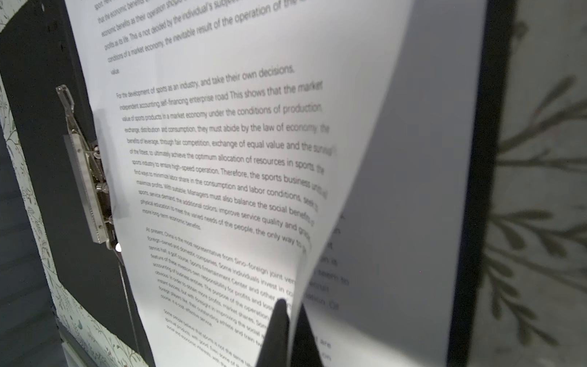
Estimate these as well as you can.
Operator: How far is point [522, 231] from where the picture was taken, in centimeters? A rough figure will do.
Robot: Point [522, 231] sits about 6 centimeters away.
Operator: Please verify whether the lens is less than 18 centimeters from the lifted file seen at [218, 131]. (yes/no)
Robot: yes
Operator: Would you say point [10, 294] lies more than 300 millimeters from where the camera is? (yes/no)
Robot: yes
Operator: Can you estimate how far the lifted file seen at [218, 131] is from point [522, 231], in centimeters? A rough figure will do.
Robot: 11 centimeters or so.
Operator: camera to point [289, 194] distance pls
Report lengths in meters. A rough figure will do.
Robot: It's about 0.10 meters away.
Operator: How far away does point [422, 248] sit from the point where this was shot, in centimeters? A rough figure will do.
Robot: Close to 8 centimeters.
